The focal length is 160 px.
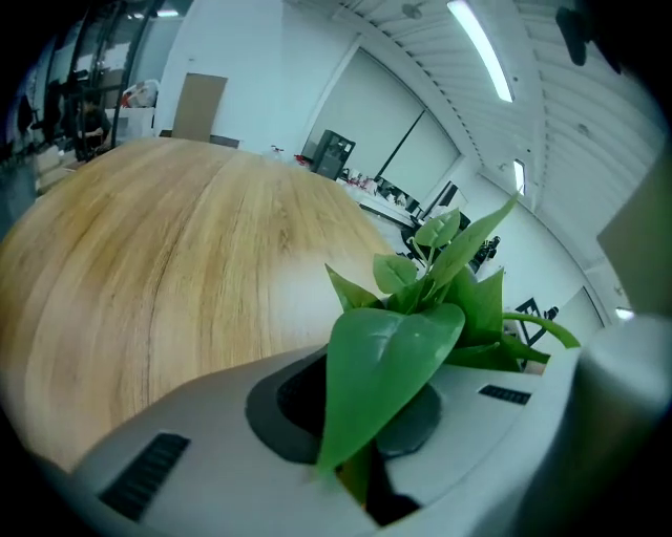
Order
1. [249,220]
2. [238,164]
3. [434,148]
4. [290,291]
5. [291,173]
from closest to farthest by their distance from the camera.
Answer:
1. [290,291]
2. [249,220]
3. [238,164]
4. [291,173]
5. [434,148]

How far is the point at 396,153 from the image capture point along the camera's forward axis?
2.91 meters

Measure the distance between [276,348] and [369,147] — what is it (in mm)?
3620

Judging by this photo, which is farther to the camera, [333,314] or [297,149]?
[297,149]

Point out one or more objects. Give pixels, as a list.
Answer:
- glossy green leaf [383,357]

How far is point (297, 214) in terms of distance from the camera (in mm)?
374

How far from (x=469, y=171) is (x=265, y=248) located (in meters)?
5.77

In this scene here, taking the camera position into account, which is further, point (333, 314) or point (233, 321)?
point (333, 314)

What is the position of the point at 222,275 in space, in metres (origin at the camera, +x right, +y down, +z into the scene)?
(-0.149, 0.010, 0.178)

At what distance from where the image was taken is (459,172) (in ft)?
11.11

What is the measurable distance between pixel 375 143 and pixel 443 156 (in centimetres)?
207.0

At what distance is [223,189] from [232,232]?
0.17 m

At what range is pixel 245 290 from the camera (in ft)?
0.60

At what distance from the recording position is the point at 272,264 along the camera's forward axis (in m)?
0.23

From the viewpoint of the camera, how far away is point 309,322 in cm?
19.8

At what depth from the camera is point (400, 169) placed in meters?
3.23

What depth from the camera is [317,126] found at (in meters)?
2.14

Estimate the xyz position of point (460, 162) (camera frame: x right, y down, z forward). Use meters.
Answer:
(3.304, -2.868, 3.165)
